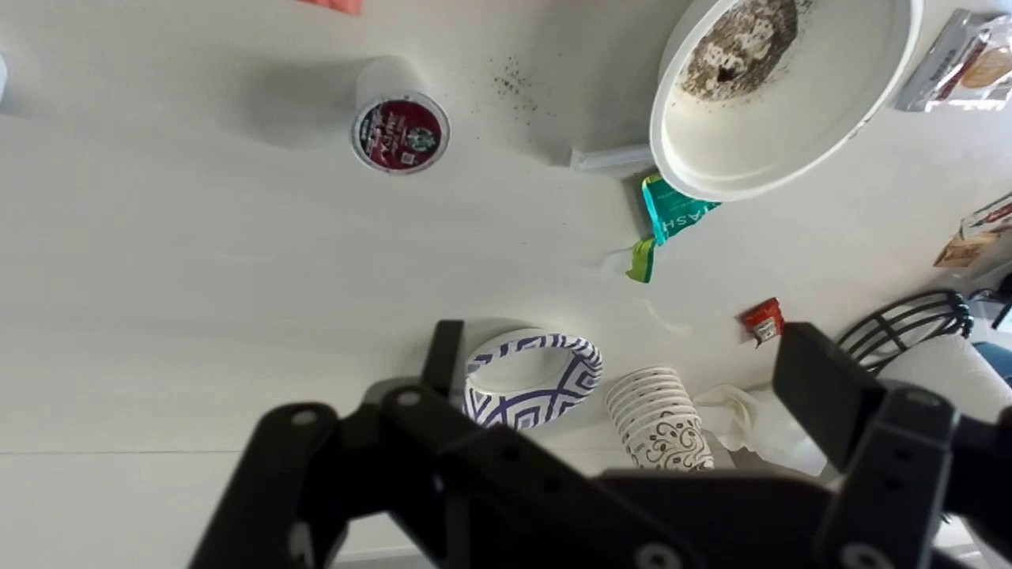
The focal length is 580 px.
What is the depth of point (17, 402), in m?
0.428
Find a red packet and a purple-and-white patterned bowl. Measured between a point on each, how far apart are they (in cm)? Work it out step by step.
Red packet: pixel (764, 320), depth: about 58.8 cm
Purple-and-white patterned bowl: pixel (545, 404), depth: about 58.4 cm
Difference across the image: about 23.8 cm
Depth difference = 58.8 - 58.4 = 0.4 cm
Total distance = sqrt(difference across the image^2 + depth difference^2) = sqrt(23.8^2 + 0.4^2) = 23.8 cm
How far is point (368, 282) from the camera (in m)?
0.424
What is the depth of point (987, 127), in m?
0.461
